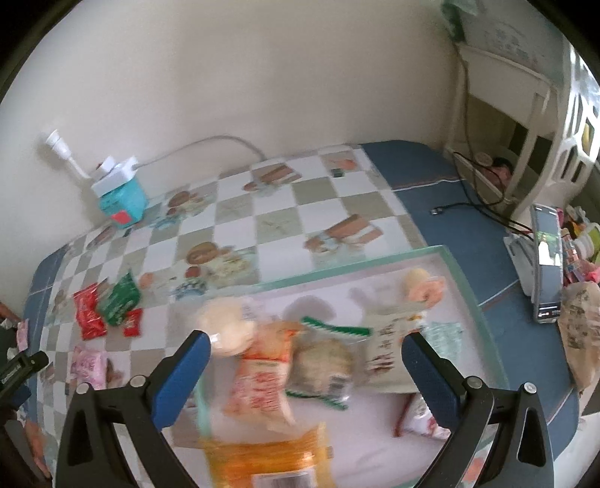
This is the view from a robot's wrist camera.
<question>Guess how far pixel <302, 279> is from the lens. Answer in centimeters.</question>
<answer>24.6 cm</answer>
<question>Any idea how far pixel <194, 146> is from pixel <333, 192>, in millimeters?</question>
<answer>285 mm</answer>
